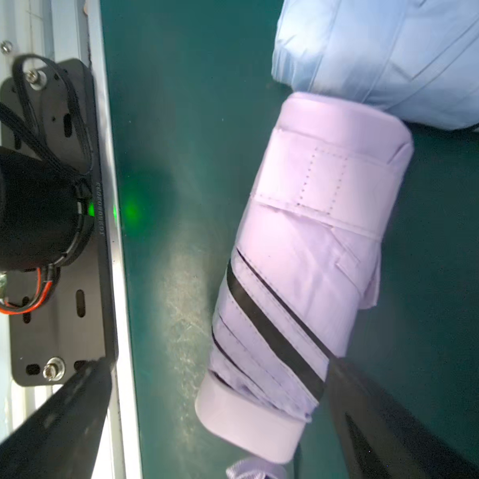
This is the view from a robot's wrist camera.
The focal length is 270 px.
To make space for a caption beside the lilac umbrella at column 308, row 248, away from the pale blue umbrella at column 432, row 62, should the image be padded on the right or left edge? Left.
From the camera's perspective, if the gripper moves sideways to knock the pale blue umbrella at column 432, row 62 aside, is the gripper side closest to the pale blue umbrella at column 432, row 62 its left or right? Right.
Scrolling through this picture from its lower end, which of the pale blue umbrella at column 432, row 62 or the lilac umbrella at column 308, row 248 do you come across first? The lilac umbrella.
